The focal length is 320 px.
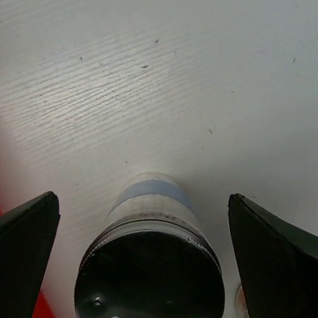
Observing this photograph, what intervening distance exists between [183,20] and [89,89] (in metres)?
0.092

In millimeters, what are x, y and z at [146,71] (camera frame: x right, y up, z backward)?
(-10, 70, -254)

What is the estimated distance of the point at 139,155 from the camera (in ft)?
0.850

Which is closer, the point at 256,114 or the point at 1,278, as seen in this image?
the point at 1,278

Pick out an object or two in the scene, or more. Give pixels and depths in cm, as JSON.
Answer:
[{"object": "silver-capped bottle", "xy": [148, 290], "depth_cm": 11.3}]

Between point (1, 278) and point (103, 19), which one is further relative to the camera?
point (103, 19)

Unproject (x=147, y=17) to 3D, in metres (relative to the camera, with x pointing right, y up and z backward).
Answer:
(-0.009, 0.112, -0.250)

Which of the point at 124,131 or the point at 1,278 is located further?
the point at 124,131

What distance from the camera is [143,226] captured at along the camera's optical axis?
0.115m

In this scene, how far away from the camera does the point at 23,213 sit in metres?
0.113

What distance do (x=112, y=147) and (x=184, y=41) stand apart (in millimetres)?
102

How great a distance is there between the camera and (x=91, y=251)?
0.372 ft

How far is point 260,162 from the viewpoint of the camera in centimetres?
26.2

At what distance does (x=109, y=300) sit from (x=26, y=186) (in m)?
0.175

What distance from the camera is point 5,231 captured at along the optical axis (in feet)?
0.319

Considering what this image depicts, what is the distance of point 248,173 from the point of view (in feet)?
0.861

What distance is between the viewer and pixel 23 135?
256 millimetres

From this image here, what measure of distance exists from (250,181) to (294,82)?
0.088m
